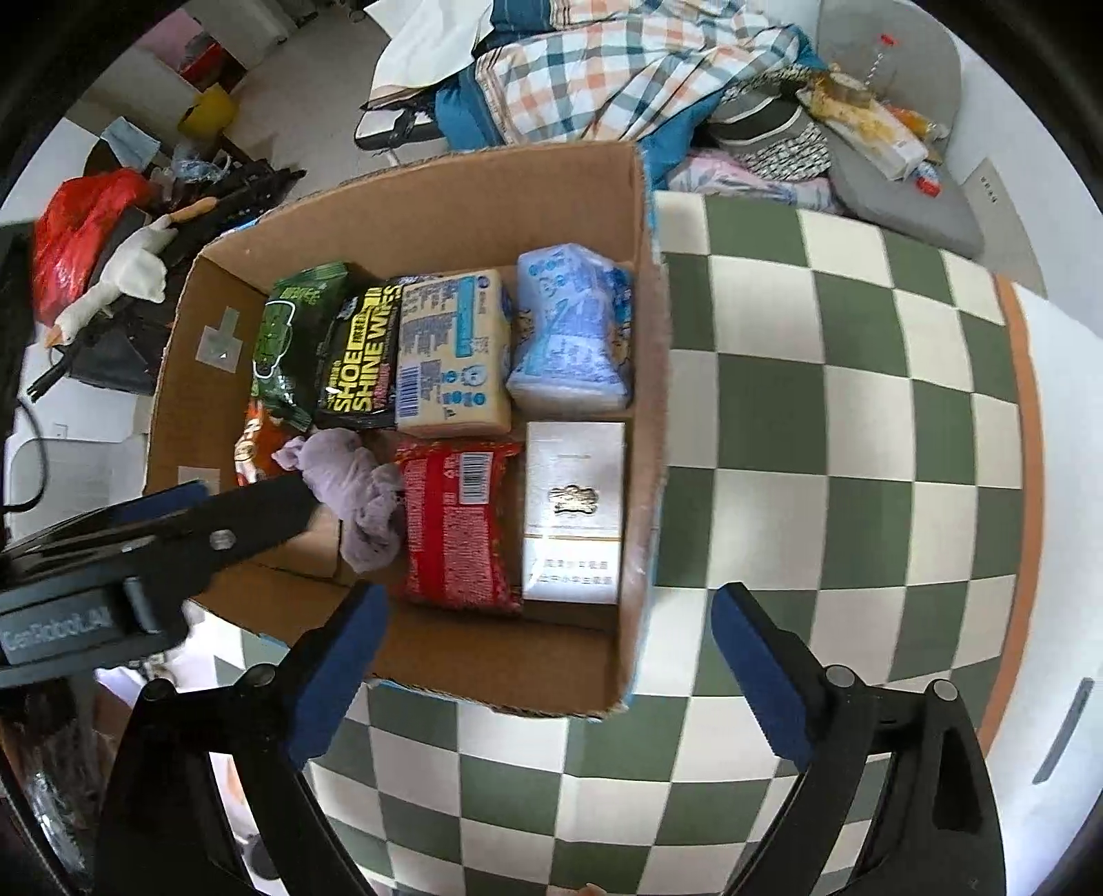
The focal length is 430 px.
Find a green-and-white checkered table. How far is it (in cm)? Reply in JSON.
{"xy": [828, 414], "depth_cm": 22.8}
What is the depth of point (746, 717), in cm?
22.3
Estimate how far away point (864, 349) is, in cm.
22.5
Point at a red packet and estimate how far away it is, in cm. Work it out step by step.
Pixel: (456, 524)
Opposite edges: (458, 450), (458, 610)
Size in the image = 610 - 450 = 160 px
Real size ~ 8.9 cm
Distance from the camera = focal length * real size / size in the image = 430 * 8.9 / 160 = 23.9 cm
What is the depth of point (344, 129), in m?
1.25
